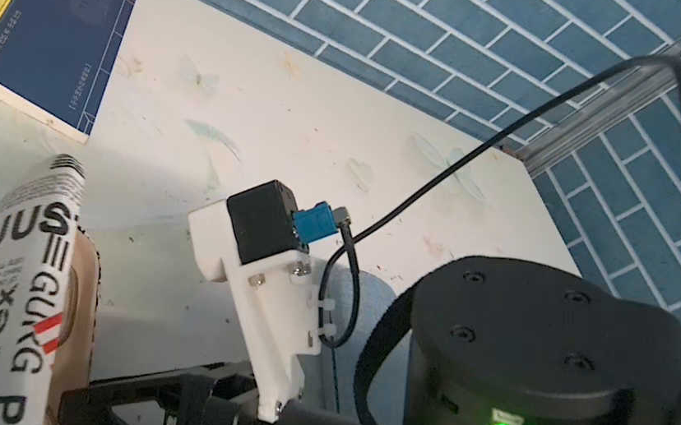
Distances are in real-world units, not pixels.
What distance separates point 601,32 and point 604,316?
71.0 cm

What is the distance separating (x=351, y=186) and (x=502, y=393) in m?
0.415

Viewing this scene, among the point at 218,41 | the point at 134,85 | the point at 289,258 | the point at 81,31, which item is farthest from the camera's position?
the point at 218,41

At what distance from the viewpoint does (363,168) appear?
0.600 m

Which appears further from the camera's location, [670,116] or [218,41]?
[670,116]

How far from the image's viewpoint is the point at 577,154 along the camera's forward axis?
94.1 cm

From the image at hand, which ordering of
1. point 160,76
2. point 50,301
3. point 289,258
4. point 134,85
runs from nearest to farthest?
point 50,301 → point 289,258 → point 134,85 → point 160,76

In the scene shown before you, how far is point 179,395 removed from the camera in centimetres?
21.7

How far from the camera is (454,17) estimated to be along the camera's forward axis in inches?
28.11

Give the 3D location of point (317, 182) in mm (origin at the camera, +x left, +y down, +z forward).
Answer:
(28, -25, 529)

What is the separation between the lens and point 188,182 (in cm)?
40.9

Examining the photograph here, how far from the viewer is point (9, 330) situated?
18.2cm

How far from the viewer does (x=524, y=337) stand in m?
0.173

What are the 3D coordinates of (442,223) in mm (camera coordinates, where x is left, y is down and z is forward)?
(-100, 10, 660)

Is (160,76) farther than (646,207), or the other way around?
(646,207)

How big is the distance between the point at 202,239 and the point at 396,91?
1.967 ft

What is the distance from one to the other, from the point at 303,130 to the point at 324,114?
5.1cm

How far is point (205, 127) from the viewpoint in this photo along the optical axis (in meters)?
0.455

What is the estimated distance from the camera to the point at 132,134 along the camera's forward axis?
0.388m

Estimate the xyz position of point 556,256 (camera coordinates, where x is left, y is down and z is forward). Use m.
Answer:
(-0.260, 0.051, 0.822)

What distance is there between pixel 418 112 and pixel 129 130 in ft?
1.502

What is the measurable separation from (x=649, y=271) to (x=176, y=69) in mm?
678
